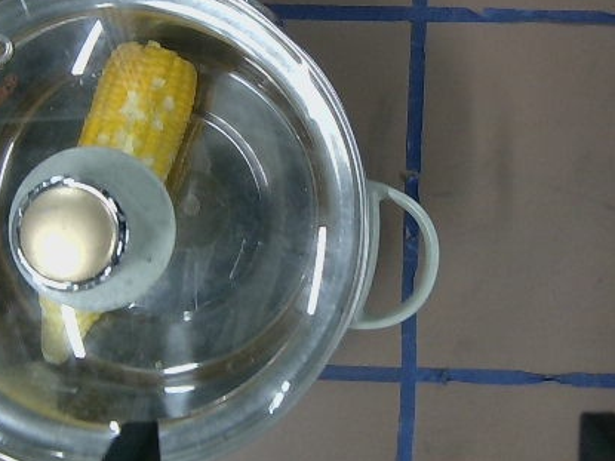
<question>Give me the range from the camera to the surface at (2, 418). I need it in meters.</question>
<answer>0.335 m</answer>
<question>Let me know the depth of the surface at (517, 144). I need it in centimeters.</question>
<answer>44.0 cm</answer>
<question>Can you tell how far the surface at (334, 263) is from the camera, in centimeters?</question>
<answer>33.1 cm</answer>
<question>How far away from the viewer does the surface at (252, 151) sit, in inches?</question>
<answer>15.9 in</answer>
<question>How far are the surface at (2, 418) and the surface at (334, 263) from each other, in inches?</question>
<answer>6.9 in</answer>
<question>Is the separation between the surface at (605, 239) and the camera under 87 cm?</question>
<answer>Yes</answer>
